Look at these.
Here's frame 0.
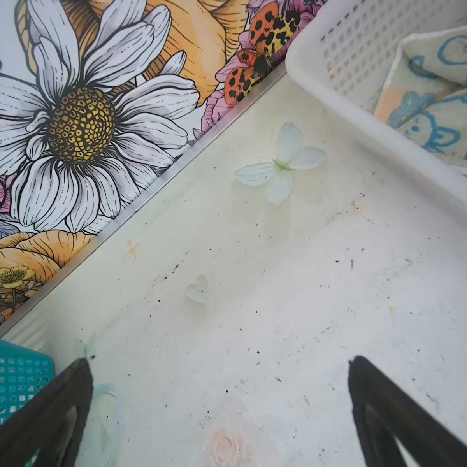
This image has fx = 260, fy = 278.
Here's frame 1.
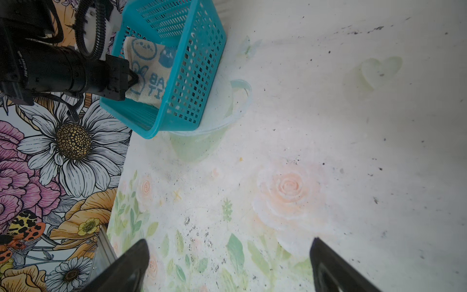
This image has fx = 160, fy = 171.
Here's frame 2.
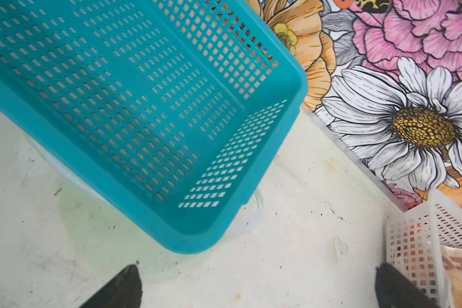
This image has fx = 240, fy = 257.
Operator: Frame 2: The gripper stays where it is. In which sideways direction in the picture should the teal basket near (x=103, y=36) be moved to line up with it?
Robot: right
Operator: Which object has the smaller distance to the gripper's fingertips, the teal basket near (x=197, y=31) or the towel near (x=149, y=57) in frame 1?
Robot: teal basket
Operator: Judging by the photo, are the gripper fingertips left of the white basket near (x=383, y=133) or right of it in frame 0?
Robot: left
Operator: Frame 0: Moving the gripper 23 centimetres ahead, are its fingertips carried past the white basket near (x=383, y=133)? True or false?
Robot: true
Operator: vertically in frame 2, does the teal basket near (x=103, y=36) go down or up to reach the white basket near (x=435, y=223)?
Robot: down
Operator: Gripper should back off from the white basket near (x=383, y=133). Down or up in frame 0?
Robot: down
